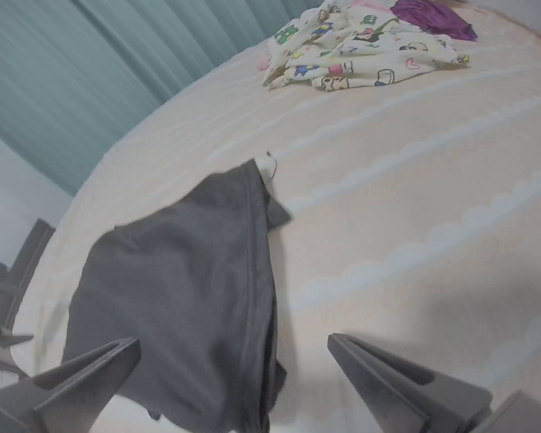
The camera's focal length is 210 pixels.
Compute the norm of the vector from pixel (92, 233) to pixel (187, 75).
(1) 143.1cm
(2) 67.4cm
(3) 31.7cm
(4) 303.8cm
(1)
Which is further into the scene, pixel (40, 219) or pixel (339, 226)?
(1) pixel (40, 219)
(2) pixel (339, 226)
(1)
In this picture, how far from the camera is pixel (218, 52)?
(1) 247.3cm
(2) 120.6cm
(2)
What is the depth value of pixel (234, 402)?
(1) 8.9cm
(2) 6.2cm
(1)
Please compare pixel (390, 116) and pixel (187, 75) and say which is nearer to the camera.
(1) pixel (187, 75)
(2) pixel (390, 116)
(2)
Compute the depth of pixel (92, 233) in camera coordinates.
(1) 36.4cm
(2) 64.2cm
(1)
